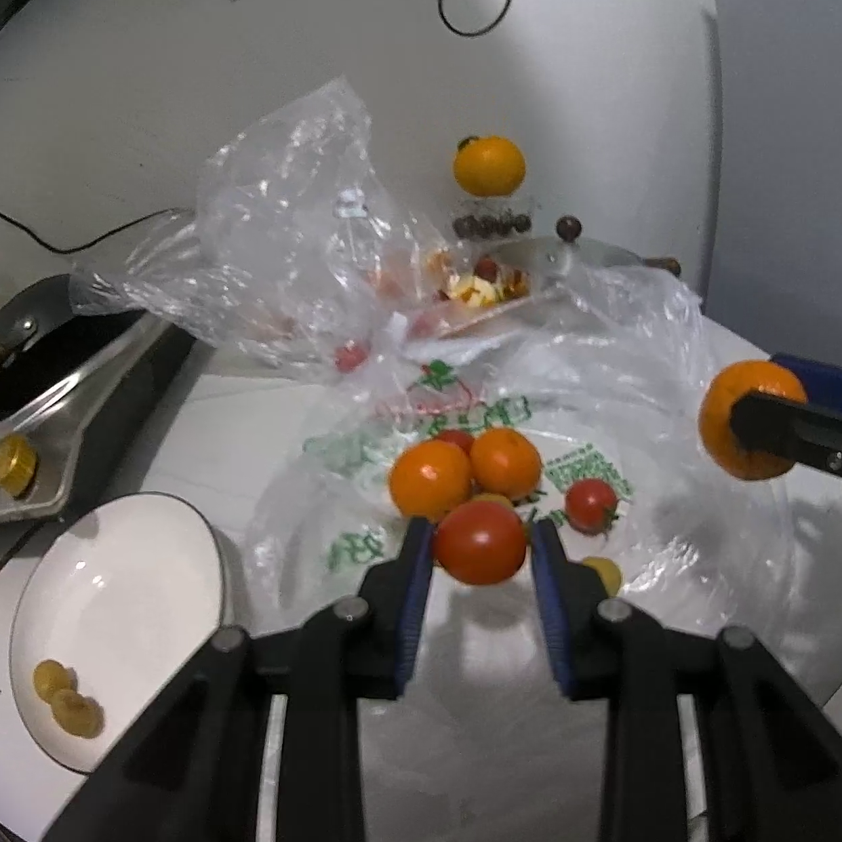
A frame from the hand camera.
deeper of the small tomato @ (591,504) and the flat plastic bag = flat plastic bag
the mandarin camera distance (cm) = 13
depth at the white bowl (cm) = 18
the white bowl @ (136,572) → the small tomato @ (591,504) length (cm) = 27
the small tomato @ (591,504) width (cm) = 3
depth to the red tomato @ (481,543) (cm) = 11
